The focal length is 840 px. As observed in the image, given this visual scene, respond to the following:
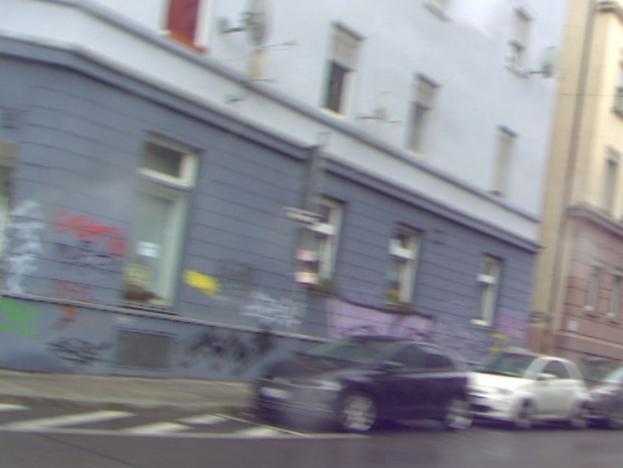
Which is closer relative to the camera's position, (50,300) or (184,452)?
(184,452)

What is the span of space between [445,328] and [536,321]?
6996mm

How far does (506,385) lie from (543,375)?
2.03 metres

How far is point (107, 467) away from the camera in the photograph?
8.10 meters

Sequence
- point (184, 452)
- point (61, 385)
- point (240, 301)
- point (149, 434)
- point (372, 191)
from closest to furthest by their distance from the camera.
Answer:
point (184, 452), point (149, 434), point (61, 385), point (240, 301), point (372, 191)

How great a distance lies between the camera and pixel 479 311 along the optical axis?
2287cm

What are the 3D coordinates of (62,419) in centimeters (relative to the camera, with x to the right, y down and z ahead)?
(-296, 221, 1108)

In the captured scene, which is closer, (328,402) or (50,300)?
(328,402)

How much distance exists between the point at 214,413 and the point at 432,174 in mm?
9589

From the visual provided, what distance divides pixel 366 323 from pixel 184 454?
9939 mm

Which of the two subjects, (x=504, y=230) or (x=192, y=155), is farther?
(x=504, y=230)

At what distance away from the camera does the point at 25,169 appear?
546 inches

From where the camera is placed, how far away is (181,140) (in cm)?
1532

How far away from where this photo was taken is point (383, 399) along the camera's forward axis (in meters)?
12.7

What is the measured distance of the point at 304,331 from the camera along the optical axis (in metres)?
17.4

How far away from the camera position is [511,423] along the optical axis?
1541 centimetres

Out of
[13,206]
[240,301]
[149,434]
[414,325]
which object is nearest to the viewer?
[149,434]

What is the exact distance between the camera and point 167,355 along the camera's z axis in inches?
597

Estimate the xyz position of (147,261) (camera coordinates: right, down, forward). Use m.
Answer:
(-2.72, 0.50, 15.72)

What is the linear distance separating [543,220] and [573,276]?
301cm

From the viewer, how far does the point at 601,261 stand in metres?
27.1

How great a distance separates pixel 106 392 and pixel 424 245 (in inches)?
368

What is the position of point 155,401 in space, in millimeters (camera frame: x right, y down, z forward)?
(-2144, 2285, 12508)
